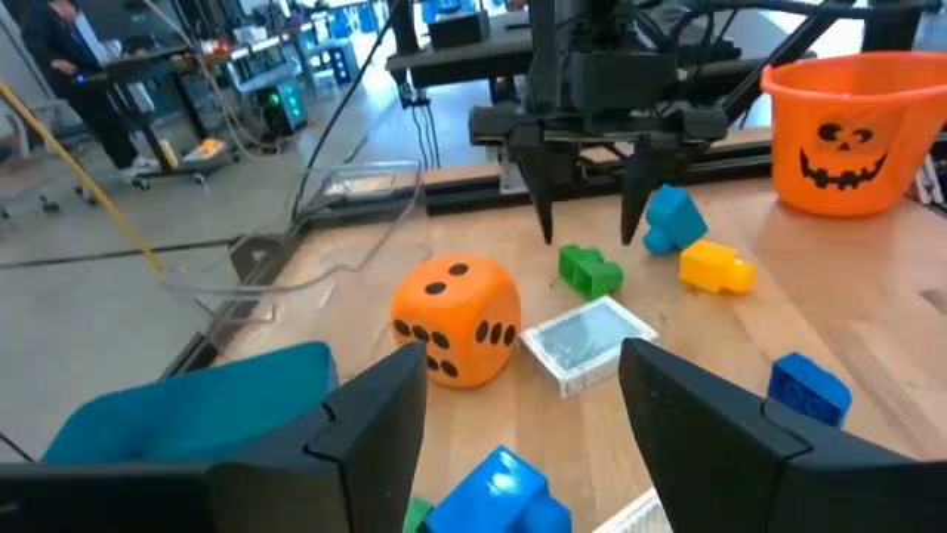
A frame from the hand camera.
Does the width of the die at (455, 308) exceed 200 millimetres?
No.
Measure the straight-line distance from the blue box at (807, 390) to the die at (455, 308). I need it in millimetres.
232 millimetres.
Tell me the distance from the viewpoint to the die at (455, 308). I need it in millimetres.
345 millimetres.
